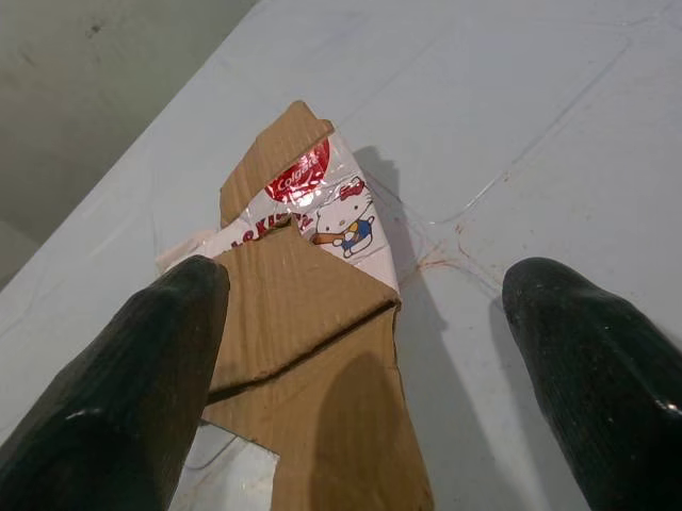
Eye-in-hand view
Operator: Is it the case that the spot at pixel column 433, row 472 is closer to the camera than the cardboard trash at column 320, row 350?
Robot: Yes.
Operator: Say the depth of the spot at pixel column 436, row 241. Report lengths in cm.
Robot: Approx. 13.9 centimeters.
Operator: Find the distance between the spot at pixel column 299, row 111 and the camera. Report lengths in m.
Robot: Approx. 0.200 meters.
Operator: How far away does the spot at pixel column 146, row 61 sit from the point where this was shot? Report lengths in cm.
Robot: Approx. 90.5 centimeters.
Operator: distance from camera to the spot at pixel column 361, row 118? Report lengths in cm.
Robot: Approx. 22.6 centimeters.
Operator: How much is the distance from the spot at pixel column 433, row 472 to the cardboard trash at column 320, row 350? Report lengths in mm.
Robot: Approx. 50 millimeters.
